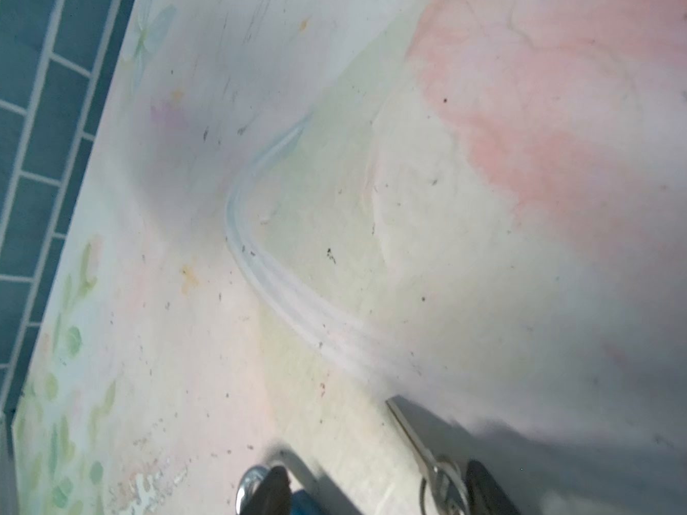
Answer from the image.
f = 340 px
1. From the silver key near (408, 431), how far is the surface at (529, 211), in millimetres? Roughly is fine. Digits only.
73
2. Tell me the distance from the camera to the silver key near (408, 431). Measure in millimetres. Roughly is fine. Digits only.
107
3. Is the surface at (85, 300) nearer the camera than the surface at (97, 407) is? Reply YES or NO.
NO
4. From the surface at (97, 407), how far is the surface at (85, 300), in millimetres? Roughly is fine. Digits only.
108
5. The surface at (269, 200) vs the surface at (73, 380), which is nearer the lens?
surface at (269, 200)
6. Depth check: which is nearer the camera, the surface at (529, 211) or the surface at (177, 16)?
surface at (529, 211)
